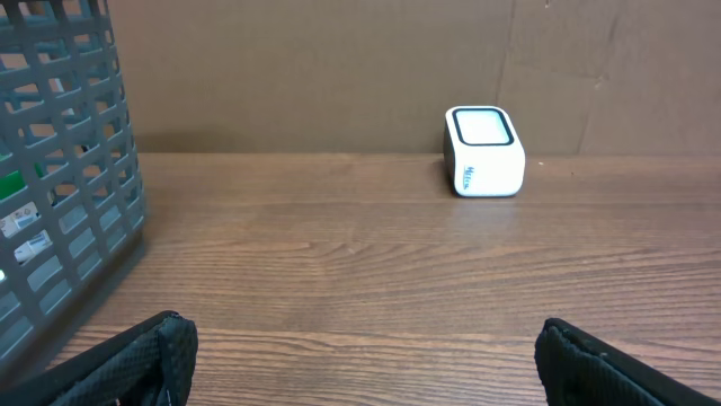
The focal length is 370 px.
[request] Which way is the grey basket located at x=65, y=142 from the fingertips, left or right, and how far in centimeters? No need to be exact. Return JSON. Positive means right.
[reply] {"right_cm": -21}
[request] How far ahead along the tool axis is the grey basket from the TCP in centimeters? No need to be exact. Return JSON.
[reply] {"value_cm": 18}
